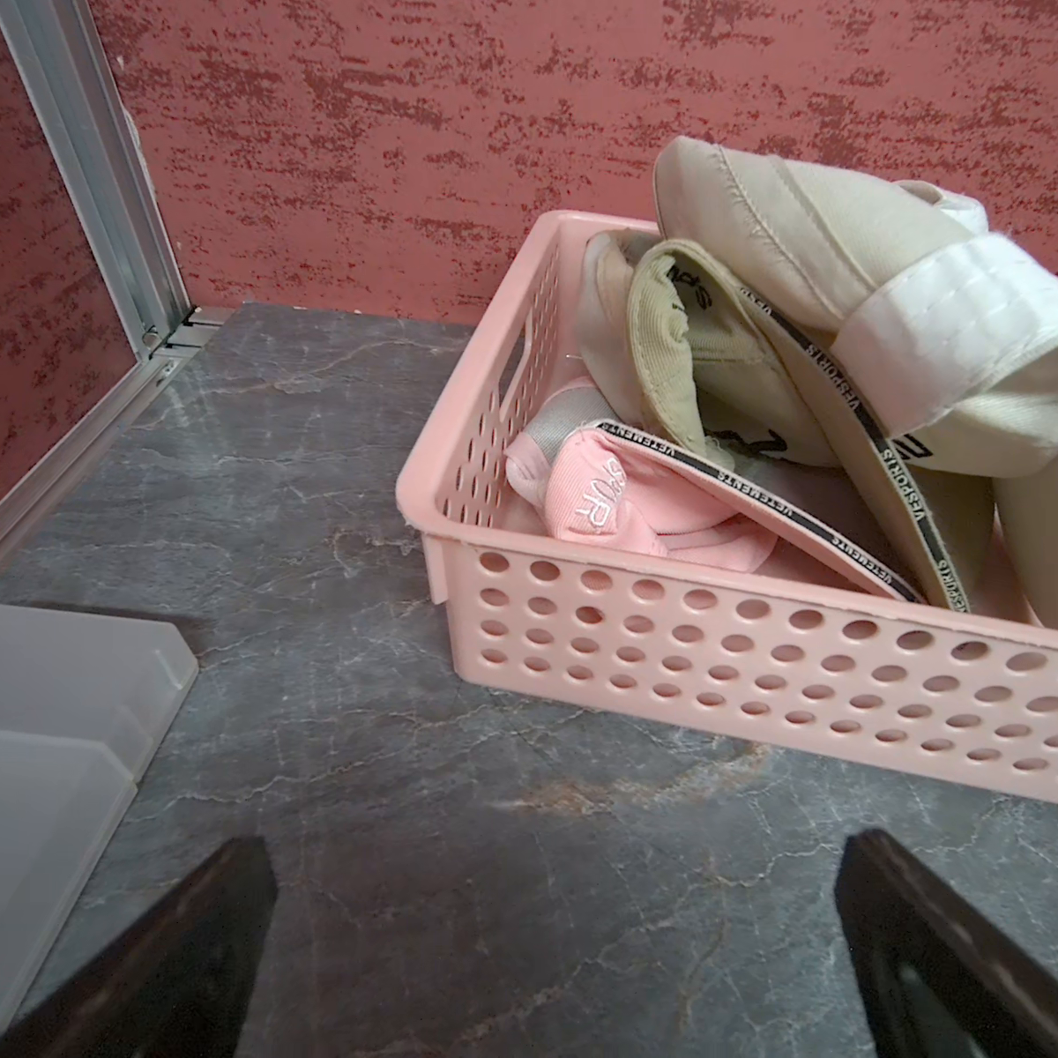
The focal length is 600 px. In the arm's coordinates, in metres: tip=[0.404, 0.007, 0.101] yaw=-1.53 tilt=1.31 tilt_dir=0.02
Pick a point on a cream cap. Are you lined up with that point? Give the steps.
Cream cap: pixel (860, 274)
Where the gripper would land if lowered straight down: (525, 1007)
Gap right in the image ≈ 0.073 m
Gap up in the image ≈ 0.113 m
Image right, in the arm's axes = (cos(yaw), sin(yaw)) = (cos(-1.53), sin(-1.53)) = (0.041, -0.999)
Image up, in the arm's axes = (-sin(yaw), cos(yaw)) = (0.999, 0.041)
Move = gap right * image right + gap up * image up = 0.073 * (0.041, -0.999) + 0.113 * (0.999, 0.041) = (0.116, -0.068) m
New position = tip + move = (0.404, 0.007) + (0.116, -0.068) = (0.520, -0.061) m
Distance to move = sqrt(0.116^2 + (-0.068)^2) = 0.134 m
Lined up (within 0.02 m)? 0.134 >= 0.02, so no
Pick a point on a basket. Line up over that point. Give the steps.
Basket: pixel (906, 697)
Where the gripper would land if lowered straight down: (525, 1007)
Gap right in the image ≈ 0.112 m
Gap up in the image ≈ 0.064 m
Image right, in the arm's axes = (cos(yaw), sin(yaw)) = (cos(-1.53), sin(-1.53)) = (0.041, -0.999)
Image up, in the arm's axes = (-sin(yaw), cos(yaw)) = (0.999, 0.041)
Move = gap right * image right + gap up * image up = 0.112 * (0.041, -0.999) + 0.064 * (0.999, 0.041) = (0.069, -0.109) m
New position = tip + move = (0.404, 0.007) + (0.069, -0.109) = (0.473, -0.102) m
Distance to move = sqrt(0.069^2 + (-0.109)^2) = 0.129 m
Lined up to begin with (within 0.02 m)? 0.129 >= 0.02, so no
